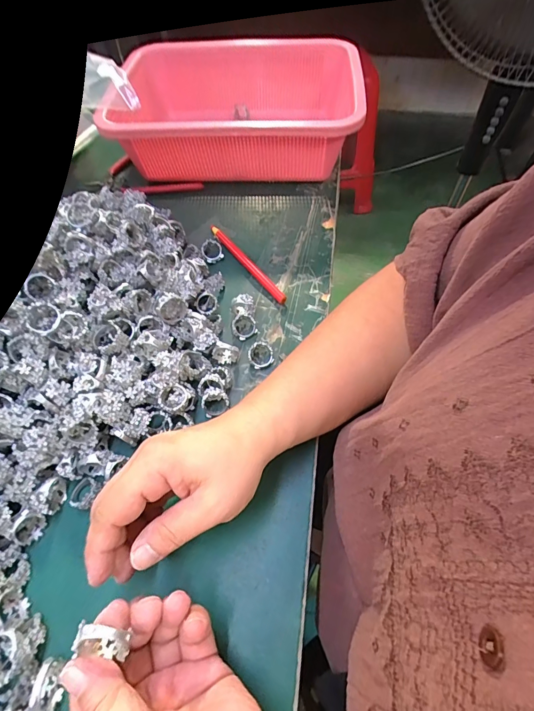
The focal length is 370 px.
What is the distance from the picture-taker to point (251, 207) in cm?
44.9

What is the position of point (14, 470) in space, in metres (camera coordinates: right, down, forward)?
(-0.178, 0.081, 0.260)

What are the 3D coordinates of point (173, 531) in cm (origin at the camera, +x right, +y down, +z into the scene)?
(-5.2, 9.8, 20.6)

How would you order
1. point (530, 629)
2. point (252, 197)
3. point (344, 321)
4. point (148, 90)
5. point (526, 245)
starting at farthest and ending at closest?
point (148, 90), point (252, 197), point (344, 321), point (526, 245), point (530, 629)

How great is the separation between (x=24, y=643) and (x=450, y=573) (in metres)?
0.24

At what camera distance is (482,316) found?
0.655 ft

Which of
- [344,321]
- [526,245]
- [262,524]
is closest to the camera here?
[526,245]

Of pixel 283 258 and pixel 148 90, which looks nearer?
pixel 283 258

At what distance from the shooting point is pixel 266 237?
0.42 m

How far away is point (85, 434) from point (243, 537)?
0.14 m

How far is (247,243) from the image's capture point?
0.41 m

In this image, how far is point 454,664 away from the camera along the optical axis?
14.7 centimetres

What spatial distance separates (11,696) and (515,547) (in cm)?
27.5

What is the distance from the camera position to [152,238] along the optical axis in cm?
36.7

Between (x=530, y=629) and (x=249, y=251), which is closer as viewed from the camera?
(x=530, y=629)

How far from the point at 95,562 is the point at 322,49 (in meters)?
0.59

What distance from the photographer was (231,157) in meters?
0.43

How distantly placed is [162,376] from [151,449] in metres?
0.09

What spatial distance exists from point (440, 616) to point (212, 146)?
1.463 feet

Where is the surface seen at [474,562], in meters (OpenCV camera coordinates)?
(0.086, 0.086, 0.152)

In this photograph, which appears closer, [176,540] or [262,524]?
[176,540]

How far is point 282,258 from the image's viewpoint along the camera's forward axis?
401 millimetres

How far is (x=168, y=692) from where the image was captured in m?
0.19
